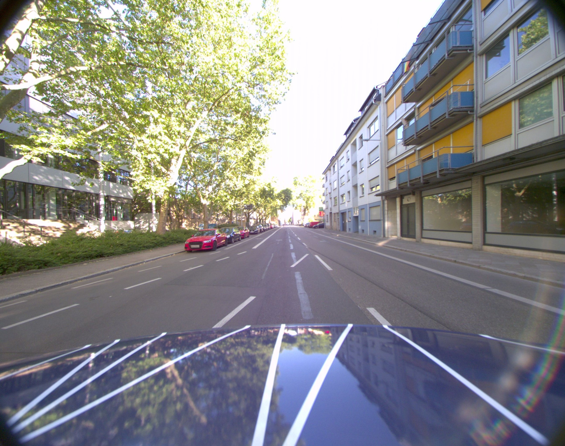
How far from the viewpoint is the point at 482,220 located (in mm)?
8836

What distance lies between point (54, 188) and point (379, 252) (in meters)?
29.2

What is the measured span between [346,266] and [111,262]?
10.6 metres

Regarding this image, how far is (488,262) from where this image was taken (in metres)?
7.19

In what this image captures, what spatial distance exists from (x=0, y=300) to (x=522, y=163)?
53.6ft

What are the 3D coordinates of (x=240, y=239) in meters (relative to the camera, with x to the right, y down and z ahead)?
(-4.28, 1.39, 19.86)

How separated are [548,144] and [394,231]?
1154cm

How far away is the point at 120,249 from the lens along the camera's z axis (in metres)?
10.6

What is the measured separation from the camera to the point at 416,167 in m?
13.3

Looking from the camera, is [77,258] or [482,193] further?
[482,193]

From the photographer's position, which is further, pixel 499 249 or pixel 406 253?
pixel 406 253

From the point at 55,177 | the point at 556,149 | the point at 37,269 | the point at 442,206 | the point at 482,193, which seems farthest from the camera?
the point at 55,177

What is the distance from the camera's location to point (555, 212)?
12.6 metres

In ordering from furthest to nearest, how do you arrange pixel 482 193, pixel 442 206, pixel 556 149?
pixel 442 206 > pixel 482 193 > pixel 556 149

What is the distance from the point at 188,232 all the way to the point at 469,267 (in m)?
19.8

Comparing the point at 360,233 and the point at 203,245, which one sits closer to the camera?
the point at 203,245

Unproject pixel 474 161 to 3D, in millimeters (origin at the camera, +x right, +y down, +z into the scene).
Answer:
(8766, -2935, 9125)

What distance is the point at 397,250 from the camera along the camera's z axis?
11.4m

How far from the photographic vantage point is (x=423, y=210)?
501 inches

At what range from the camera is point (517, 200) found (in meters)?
12.7

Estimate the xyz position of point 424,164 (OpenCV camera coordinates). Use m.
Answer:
(7.30, -3.14, 10.32)

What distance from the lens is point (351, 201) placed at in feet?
86.5

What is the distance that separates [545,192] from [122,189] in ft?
132
